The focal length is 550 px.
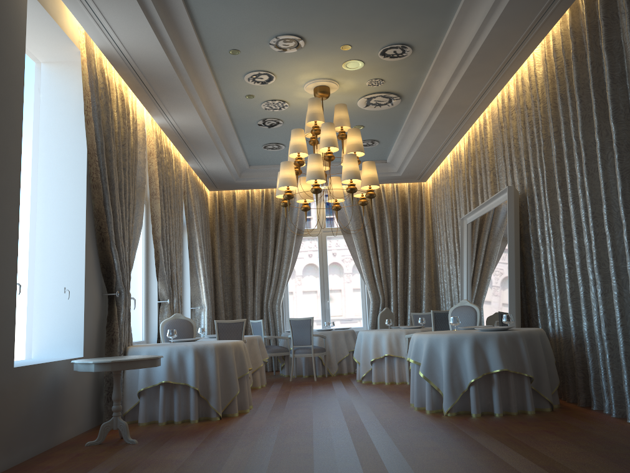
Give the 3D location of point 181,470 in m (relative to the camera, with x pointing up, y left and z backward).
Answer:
(-1.69, 0.96, -3.99)

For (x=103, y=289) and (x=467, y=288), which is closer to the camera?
(x=103, y=289)

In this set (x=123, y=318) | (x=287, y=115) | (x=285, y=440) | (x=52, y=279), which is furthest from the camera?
(x=287, y=115)

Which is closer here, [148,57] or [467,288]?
[148,57]

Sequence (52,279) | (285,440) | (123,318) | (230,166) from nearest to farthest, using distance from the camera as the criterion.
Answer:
(285,440)
(52,279)
(123,318)
(230,166)

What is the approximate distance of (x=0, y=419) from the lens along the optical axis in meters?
4.22

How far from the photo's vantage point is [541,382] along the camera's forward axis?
5.73m

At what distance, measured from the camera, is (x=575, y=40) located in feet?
18.9

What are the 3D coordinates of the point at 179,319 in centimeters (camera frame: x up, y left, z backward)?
(-119, 194, -792)

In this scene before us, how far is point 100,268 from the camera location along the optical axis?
635cm

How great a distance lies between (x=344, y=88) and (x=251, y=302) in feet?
19.0

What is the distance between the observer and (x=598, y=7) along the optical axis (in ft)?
17.1

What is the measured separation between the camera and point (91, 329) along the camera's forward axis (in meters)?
6.04

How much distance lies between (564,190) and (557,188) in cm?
8

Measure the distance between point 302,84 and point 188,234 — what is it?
426 cm

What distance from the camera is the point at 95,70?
6.16 metres

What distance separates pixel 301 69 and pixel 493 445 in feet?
16.8

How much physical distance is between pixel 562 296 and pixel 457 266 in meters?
4.15

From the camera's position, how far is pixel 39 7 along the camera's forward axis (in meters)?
5.21

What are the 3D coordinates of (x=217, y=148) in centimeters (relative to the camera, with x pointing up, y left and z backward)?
(153, 170, -966)

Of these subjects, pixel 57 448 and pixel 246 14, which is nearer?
pixel 57 448

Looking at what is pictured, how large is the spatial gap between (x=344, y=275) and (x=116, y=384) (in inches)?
563

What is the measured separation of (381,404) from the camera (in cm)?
669
